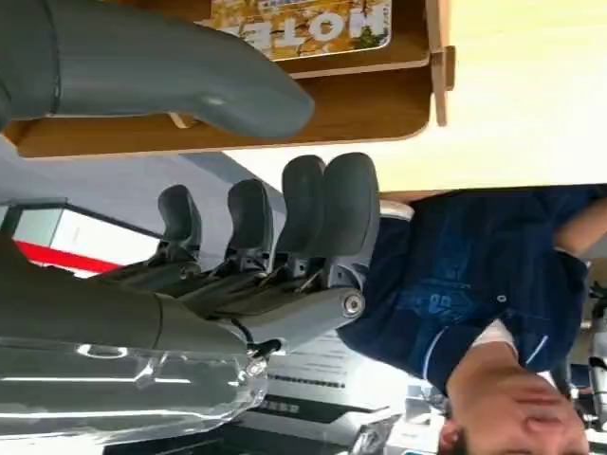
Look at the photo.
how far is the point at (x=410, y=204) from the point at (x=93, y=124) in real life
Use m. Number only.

0.692

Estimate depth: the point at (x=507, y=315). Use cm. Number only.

67.7

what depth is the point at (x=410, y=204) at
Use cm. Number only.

84.0

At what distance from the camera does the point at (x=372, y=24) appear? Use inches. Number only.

5.6

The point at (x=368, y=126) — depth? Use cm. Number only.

20.1

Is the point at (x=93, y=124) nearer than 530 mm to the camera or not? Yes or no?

yes

